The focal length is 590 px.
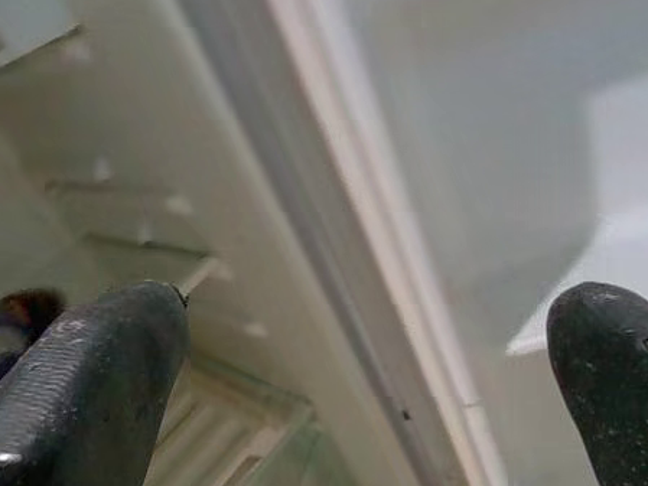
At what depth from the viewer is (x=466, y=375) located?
305 millimetres

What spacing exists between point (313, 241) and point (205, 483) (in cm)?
25.6

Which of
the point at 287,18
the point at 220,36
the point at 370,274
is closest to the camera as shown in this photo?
the point at 287,18

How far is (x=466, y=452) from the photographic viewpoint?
0.36m

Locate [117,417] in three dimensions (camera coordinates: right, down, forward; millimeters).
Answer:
(-26, 22, 72)

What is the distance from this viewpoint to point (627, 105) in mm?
312

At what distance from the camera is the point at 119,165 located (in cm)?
45.2

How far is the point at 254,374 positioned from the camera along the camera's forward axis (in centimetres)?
57.7

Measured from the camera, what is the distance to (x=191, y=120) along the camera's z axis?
358mm

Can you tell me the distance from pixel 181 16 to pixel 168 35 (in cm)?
1.8

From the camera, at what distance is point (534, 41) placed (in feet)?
0.94

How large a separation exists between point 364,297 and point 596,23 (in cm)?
20.3

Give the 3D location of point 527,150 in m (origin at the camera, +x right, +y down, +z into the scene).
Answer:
(0.112, -0.050, 0.322)

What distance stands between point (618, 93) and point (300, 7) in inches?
7.45

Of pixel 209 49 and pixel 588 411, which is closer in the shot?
pixel 588 411

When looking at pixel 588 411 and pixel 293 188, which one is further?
pixel 293 188

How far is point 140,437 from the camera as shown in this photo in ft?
0.27

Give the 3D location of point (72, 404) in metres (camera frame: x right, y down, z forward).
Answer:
(-0.027, 0.017, 0.062)

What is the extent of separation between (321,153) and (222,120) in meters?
0.06

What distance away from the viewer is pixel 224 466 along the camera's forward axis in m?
0.50

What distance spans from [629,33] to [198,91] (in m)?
0.23

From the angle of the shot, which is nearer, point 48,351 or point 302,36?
point 48,351

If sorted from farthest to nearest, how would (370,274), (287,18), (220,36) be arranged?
1. (370,274)
2. (220,36)
3. (287,18)
